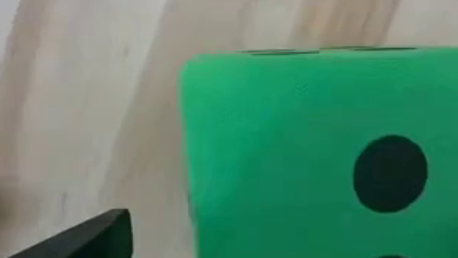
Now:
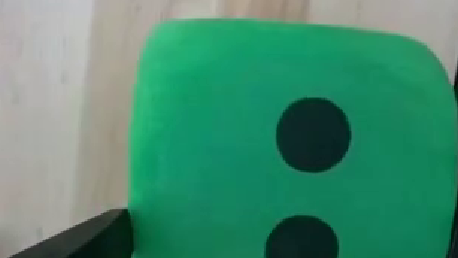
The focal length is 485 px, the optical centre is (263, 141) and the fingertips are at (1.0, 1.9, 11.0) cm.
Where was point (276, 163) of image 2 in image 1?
[351, 203]
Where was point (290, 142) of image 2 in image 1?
[367, 182]
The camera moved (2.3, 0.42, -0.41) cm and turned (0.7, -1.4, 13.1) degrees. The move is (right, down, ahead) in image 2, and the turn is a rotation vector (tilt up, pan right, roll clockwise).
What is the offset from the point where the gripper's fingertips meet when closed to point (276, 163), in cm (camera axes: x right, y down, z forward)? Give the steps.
In image 1: (351, 203)
Lens distortion: small
With the camera's turn undone = (351, 203) rotated by (-0.7, 1.4, -13.1) degrees = (376, 186)
Shift in x = 376 - 276 = 100 px
Pixels from centre = 376 - 263 = 113 px
Depth = (focal length * move right - pixels from centre * move ahead) / shift = (485 * 2.3 - 113 * (-0.41)) / 100 = (1115.5 - (-46.33)) / 100 = 1161.83 / 100 = 11.6 cm
Right of the camera = (x - centre x) * depth / focal length = (276 - 263) * 11.6 / 485 = 0.3 cm
Down from the camera = (y - centre y) * depth / focal length = (163 - 141) * 11.6 / 485 = 0.5 cm
Offset = (right, down, depth) - fingertips = (0.3, 0.5, 11.6) - (1.0, 1.9, 11.0) = (-0.7, -1.4, 0.6) cm
Between the fingers? maybe
